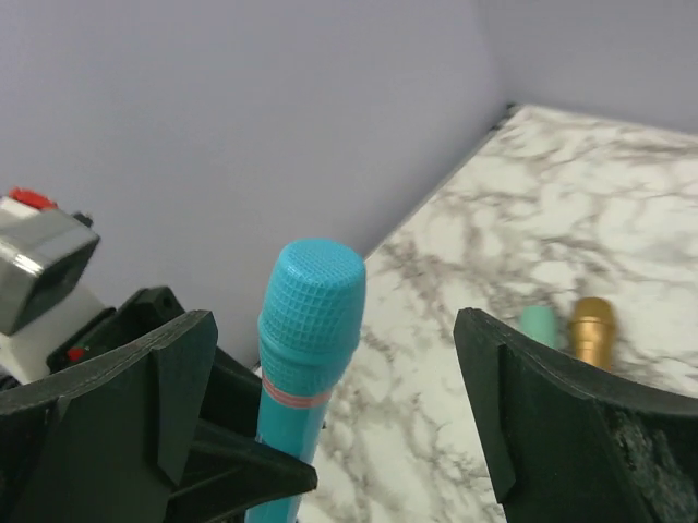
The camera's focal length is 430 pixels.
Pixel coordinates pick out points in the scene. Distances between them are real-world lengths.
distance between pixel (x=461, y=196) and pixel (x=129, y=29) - 20.1 inches
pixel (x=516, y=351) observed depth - 3.9 inches
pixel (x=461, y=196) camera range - 27.7 inches
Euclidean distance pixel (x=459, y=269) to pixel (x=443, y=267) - 1.1 inches
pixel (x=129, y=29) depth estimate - 18.5 inches
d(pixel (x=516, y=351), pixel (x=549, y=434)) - 0.9 inches
